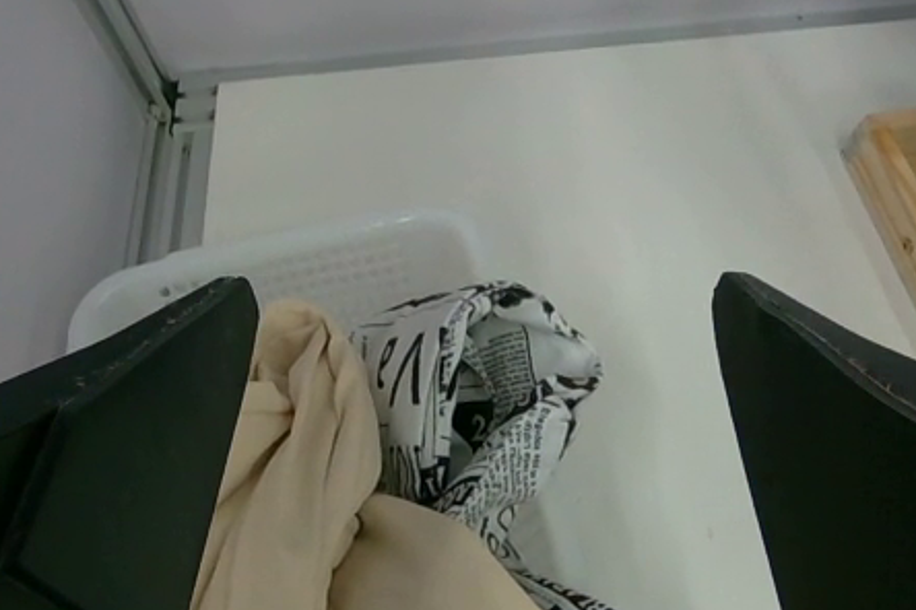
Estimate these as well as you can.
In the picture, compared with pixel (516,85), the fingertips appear lower.
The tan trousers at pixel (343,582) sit 27.8cm from the gripper's fingertips.
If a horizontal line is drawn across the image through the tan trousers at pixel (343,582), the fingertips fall above it.
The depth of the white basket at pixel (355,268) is 54.7cm.
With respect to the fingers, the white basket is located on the left.
